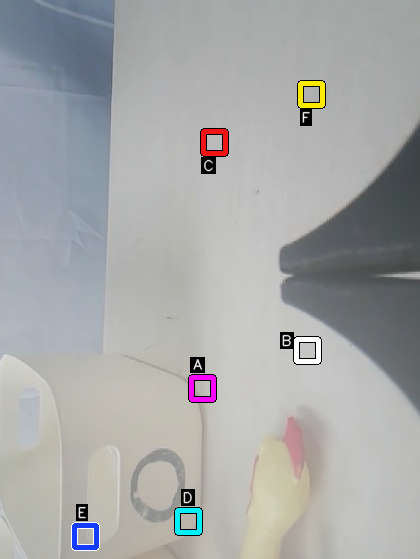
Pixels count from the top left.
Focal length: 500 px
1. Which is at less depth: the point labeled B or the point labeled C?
The point labeled B is closer to the camera.
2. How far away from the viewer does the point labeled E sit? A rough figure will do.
Roughly 41cm.
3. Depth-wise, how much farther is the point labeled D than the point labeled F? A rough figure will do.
Looks like 11cm.
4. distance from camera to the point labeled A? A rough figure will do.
It's about 49cm away.
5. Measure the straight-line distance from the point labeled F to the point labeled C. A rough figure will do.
Approximately 12cm.
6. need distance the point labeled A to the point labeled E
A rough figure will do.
Straight line: 16cm.
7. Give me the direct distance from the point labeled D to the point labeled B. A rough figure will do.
The distance is about 23cm.
